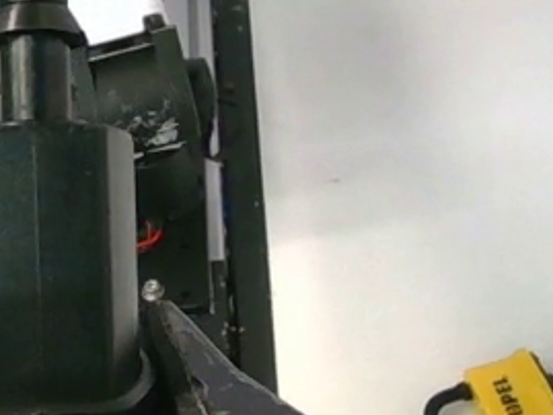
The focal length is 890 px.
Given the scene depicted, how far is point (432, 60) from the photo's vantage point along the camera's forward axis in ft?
2.337

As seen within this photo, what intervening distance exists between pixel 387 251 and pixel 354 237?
2.3 centimetres

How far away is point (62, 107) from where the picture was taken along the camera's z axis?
0.367 ft

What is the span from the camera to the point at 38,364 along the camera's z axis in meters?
0.107

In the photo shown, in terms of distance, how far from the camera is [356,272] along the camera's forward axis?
1.910ft

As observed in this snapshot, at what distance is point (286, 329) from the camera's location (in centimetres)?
55.6

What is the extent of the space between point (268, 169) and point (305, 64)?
0.115 m

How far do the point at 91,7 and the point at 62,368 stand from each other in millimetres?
431

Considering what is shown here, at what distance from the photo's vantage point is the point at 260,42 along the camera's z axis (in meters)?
0.746

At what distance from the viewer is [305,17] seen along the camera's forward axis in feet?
2.500

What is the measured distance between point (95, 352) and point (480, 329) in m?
0.465

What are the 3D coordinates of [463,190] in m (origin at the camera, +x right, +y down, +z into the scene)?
(0.116, -0.011, 0.623)

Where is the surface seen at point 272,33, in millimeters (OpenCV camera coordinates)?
(-6, -143, 752)

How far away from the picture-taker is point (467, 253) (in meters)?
0.588

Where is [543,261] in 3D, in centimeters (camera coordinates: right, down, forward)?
(15.3, 3.3, 58.2)

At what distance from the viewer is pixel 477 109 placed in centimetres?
67.4

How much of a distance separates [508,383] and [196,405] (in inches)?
16.51
